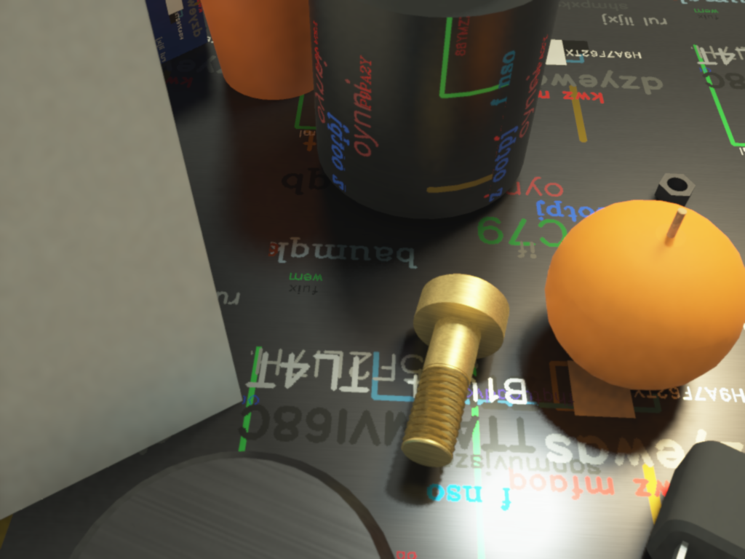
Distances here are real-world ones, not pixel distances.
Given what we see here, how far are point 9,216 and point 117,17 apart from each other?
4.7cm

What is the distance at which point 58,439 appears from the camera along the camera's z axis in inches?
8.31

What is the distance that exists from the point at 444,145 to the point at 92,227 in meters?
0.14

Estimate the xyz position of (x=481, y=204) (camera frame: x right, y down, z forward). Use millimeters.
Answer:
(43, -30, 296)

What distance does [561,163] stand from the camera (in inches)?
12.74

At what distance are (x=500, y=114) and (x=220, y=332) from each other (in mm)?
124

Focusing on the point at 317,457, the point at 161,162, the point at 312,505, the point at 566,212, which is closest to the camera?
the point at 161,162

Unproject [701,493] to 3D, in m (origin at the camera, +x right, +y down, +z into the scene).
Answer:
(0.087, 0.057, 0.199)

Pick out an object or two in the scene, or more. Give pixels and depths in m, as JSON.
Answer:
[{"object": "bolt", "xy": [449, 362], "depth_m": 0.232}]

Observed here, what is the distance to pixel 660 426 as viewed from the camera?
0.24 m

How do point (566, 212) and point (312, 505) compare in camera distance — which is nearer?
point (312, 505)

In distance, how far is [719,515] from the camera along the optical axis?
7.68 inches

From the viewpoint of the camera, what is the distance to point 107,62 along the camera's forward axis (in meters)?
0.14

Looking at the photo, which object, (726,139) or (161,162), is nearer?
(161,162)

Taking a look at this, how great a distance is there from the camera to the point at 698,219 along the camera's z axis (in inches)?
9.00

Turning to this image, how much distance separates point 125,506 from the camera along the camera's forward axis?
0.19m

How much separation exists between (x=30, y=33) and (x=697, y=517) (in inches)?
7.44

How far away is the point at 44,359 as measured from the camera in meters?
0.19
